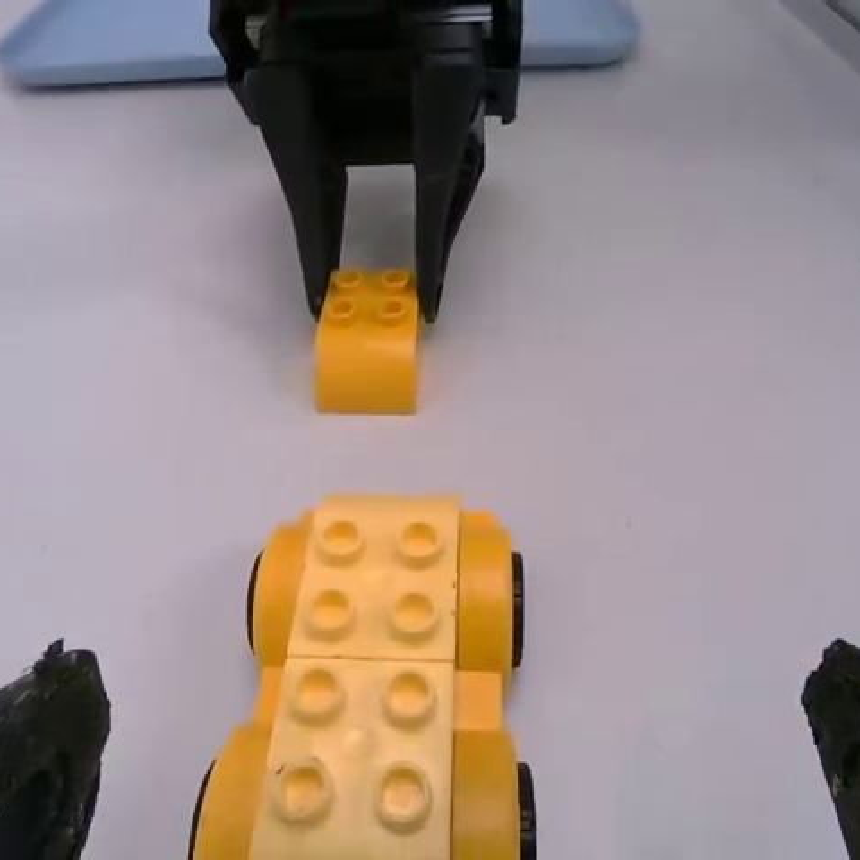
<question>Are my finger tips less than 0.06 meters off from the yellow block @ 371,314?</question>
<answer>No.</answer>
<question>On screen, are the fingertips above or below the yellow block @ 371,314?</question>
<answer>Below.</answer>
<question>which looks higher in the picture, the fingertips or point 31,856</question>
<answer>The fingertips.</answer>
